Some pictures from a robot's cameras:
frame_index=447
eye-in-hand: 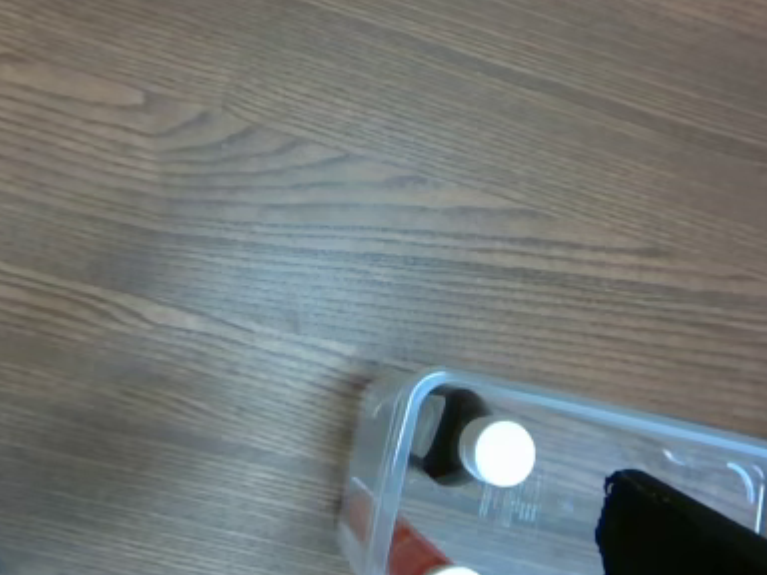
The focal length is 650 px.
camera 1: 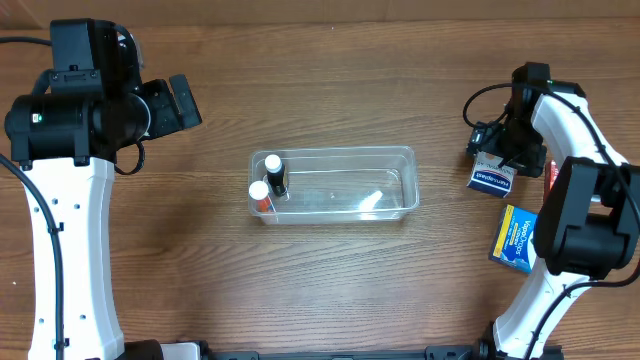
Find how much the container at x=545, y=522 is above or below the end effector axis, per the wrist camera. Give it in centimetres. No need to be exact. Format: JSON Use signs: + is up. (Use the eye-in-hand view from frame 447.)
{"up_cm": -26}
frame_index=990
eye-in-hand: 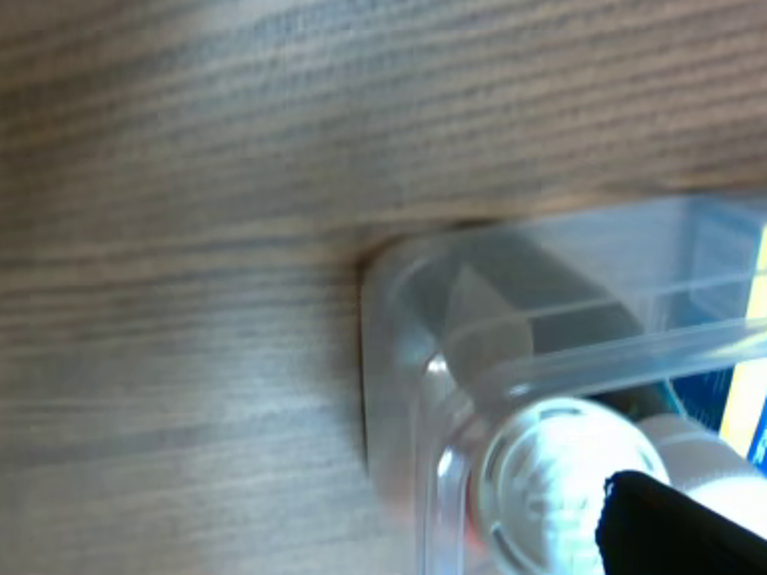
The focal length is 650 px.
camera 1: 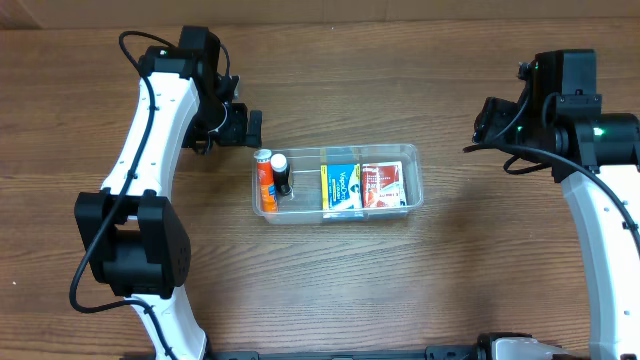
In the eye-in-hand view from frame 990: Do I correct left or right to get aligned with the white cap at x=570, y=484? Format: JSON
{"estimate": "right"}
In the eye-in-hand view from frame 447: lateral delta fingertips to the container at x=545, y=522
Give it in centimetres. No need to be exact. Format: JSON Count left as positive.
{"left_cm": -17}
